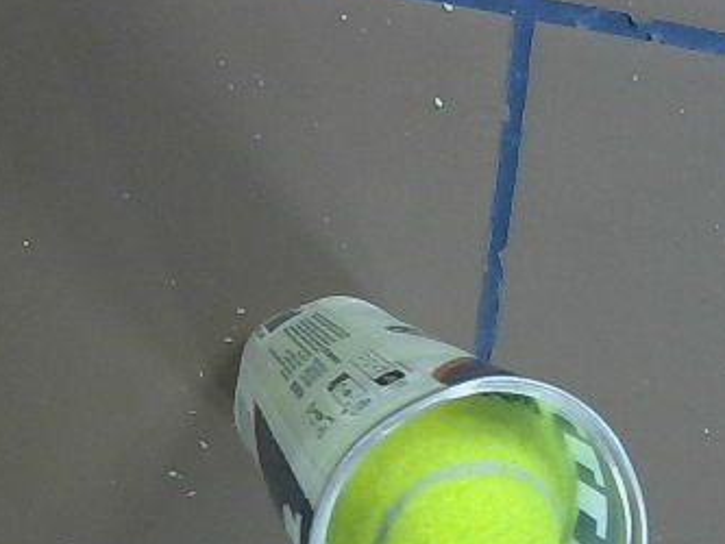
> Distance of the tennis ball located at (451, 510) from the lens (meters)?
0.235 meters.
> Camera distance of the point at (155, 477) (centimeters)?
40.6 centimeters.
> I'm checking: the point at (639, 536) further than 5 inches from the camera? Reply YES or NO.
YES.
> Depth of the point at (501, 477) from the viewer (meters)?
0.237 meters.
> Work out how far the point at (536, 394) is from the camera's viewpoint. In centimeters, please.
22.5 centimeters.
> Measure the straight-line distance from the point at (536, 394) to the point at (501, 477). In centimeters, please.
2.5 centimeters.
